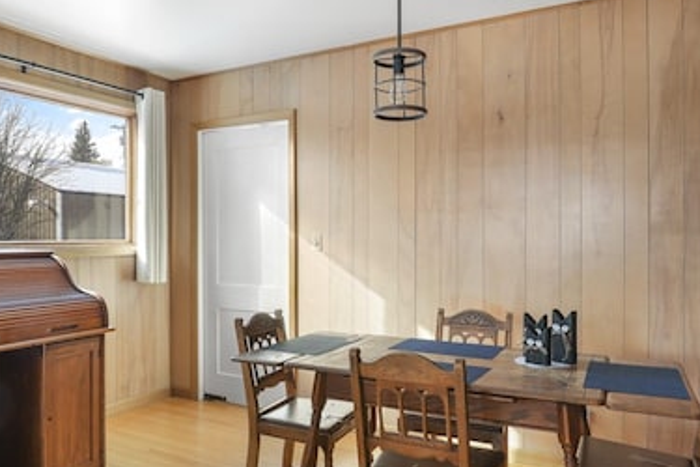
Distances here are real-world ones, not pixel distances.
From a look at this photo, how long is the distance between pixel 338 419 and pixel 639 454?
1.22m

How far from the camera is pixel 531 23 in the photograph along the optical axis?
3.39 metres

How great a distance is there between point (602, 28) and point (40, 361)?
11.1 feet

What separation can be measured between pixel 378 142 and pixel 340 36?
724mm

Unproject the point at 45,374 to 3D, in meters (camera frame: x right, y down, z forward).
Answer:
(-1.46, 0.68, 2.67)

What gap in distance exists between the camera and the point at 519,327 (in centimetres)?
348

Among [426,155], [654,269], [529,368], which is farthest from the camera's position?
[426,155]

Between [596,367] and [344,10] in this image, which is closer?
[596,367]

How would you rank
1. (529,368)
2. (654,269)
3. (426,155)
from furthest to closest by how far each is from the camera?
(426,155)
(654,269)
(529,368)

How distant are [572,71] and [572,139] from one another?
0.38m

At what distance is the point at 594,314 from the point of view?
10.5ft

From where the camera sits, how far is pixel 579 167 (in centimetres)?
326

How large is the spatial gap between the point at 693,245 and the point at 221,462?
9.31 ft

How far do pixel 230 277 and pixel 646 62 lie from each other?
10.2 feet

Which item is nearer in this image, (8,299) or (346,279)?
(8,299)

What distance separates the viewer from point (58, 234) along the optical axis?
3.86 meters

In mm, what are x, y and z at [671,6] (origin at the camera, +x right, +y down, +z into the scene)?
(1666, -1176, 3068)

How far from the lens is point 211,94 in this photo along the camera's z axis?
4.52 metres

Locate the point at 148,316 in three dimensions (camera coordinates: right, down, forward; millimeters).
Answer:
(-1612, 666, 4475)

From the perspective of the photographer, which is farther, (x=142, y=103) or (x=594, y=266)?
(x=142, y=103)

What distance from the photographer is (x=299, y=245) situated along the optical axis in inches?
163

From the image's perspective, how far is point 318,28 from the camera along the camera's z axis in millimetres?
3597

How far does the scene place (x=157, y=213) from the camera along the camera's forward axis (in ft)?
14.2
